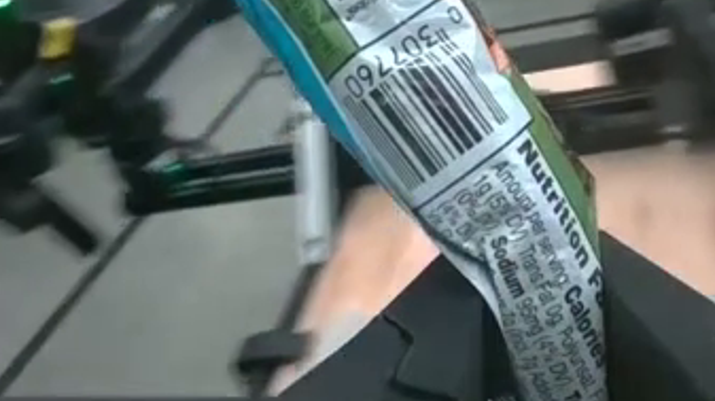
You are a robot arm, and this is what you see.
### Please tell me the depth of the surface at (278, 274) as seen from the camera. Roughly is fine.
63 centimeters

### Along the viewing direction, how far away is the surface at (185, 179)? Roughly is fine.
79 centimeters

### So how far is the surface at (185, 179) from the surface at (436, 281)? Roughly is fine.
73 centimeters

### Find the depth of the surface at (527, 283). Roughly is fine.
8 centimeters

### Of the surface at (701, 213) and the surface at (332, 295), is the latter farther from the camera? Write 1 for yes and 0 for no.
1

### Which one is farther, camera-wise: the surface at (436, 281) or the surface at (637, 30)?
the surface at (637, 30)

